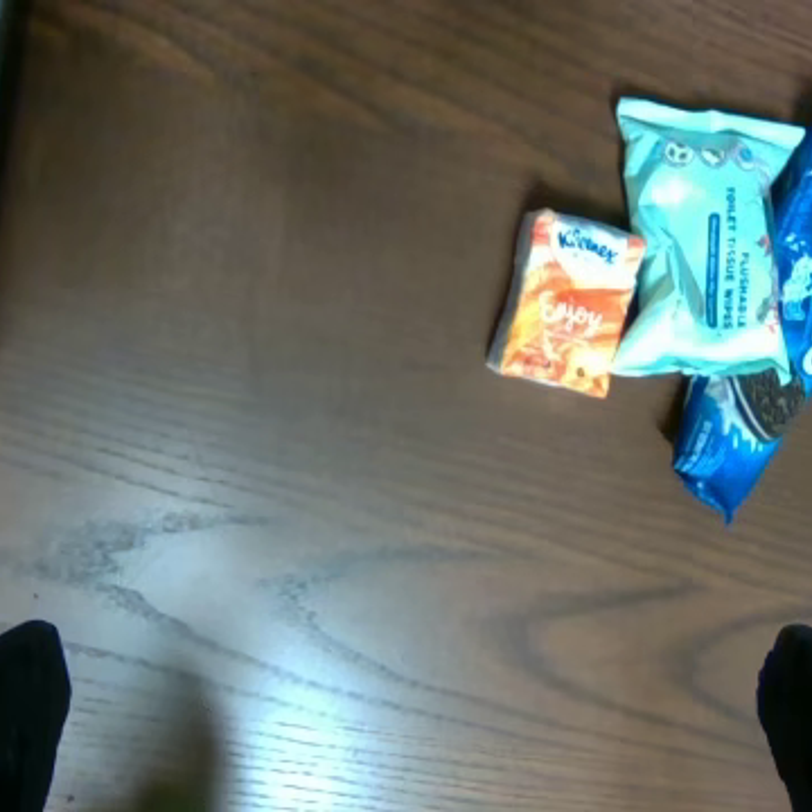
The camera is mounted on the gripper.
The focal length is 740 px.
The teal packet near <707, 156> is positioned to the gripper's right.
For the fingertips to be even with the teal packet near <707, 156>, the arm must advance 256mm.
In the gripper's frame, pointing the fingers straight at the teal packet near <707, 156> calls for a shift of 127mm right and 32mm up.
